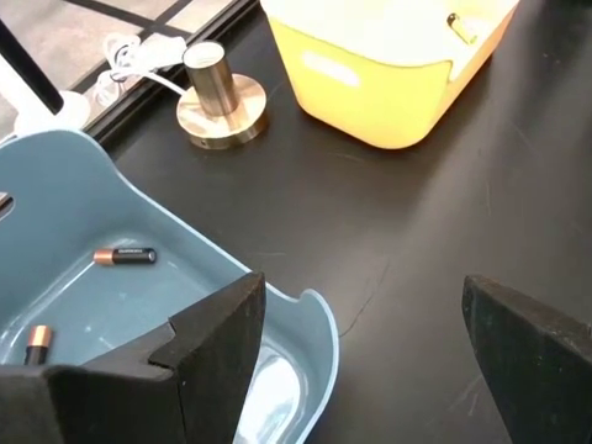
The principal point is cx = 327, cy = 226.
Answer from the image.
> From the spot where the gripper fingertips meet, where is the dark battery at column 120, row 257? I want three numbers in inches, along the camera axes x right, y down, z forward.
(-7.8, 0.4, 9.9)
